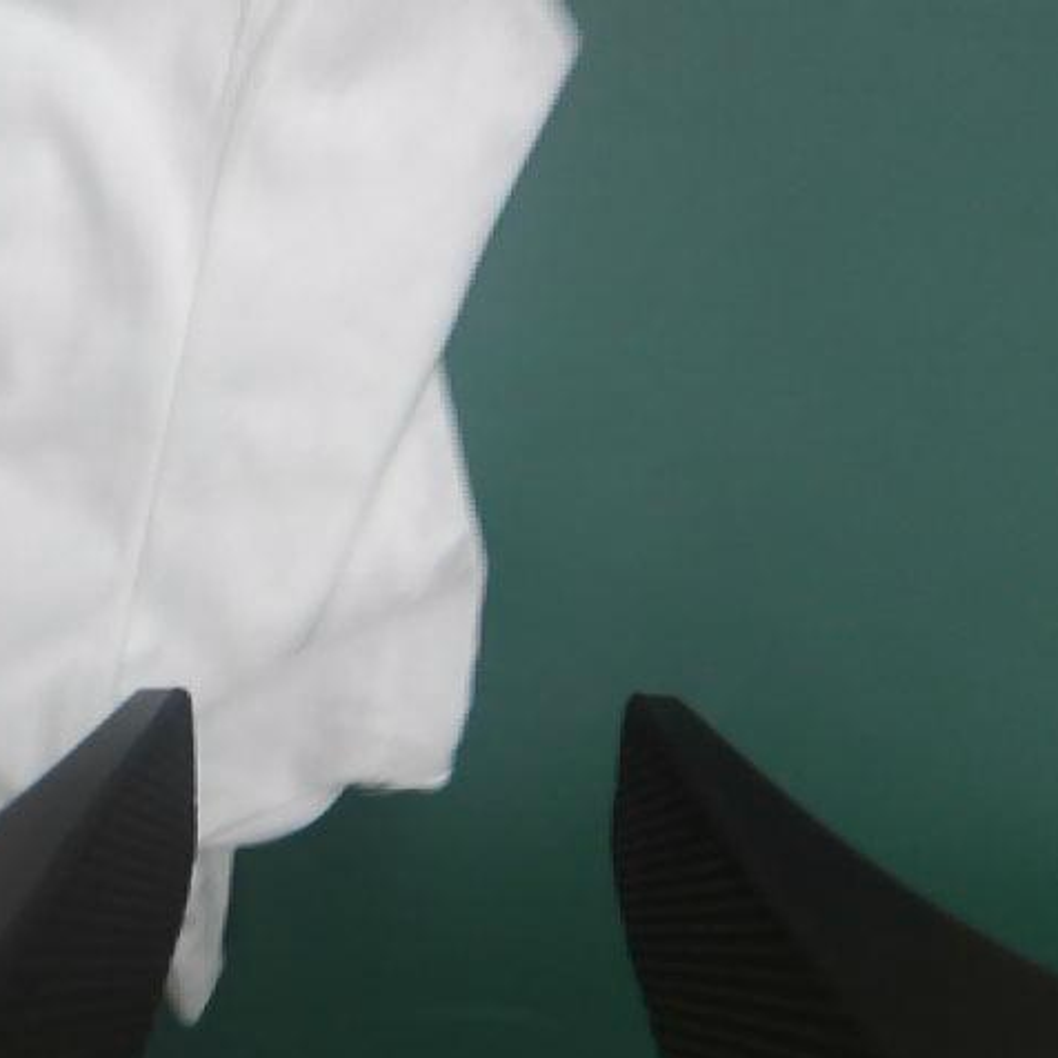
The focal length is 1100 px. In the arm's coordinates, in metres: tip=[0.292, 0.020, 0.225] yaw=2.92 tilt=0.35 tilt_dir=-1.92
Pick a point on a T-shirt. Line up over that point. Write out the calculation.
T-shirt: at (67, 378)
Going straight down, the gripper lands at: (369, 604)
Offset right in the picture ≈ -0.071 m
Offset up in the picture ≈ 0.053 m
Picture right, in the arm's axes = (cos(yaw), sin(yaw)) = (cos(2.92), sin(2.92)) = (-0.976, 0.220)
Picture up, in the arm's axes = (-sin(yaw), cos(yaw)) = (-0.220, -0.976)
Move = offset right * picture right + offset up * picture up = -0.071 * (-0.976, 0.220) + 0.053 * (-0.220, -0.976) = (0.058, -0.067) m
Goal = tip + move = (0.292, 0.020) + (0.058, -0.067) = (0.350, -0.047) m
Distance to move = sqrt(0.058^2 + (-0.067)^2) = 0.089 m
Already lined up (within 0.02 m)? 0.089 >= 0.02, so no
